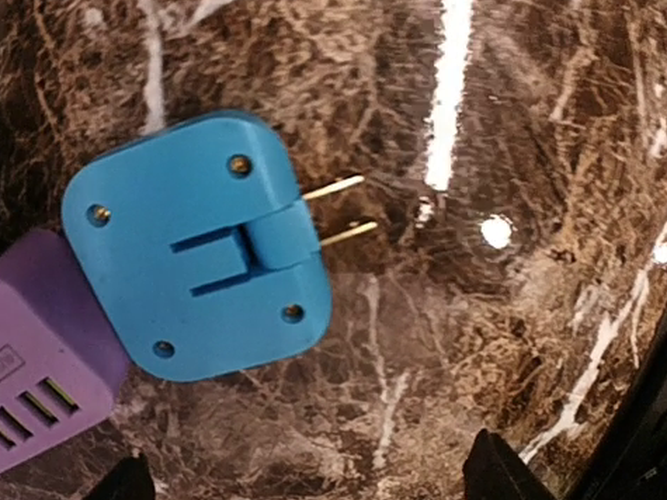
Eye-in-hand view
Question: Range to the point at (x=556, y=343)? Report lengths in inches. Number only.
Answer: 6.3

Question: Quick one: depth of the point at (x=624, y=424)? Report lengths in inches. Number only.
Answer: 7.6

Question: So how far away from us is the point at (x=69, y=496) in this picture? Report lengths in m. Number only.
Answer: 0.164

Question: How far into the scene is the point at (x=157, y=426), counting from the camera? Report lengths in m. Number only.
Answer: 0.151

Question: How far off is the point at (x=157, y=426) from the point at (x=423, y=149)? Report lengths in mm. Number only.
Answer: 124

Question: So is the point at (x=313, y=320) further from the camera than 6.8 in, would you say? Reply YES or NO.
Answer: NO.

